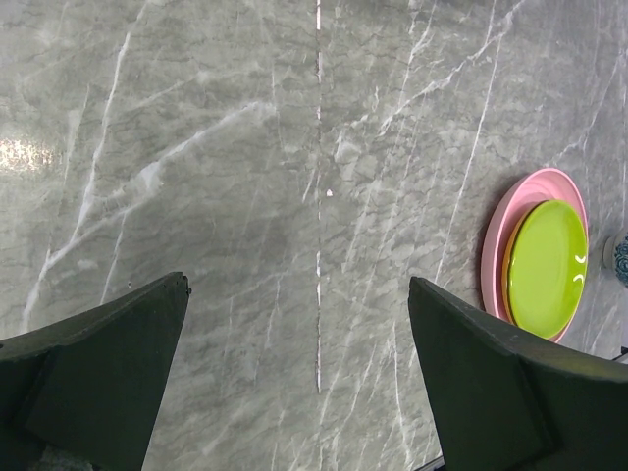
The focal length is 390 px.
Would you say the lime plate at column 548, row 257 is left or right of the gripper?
right
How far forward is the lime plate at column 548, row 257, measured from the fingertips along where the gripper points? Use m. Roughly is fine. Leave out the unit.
0.18
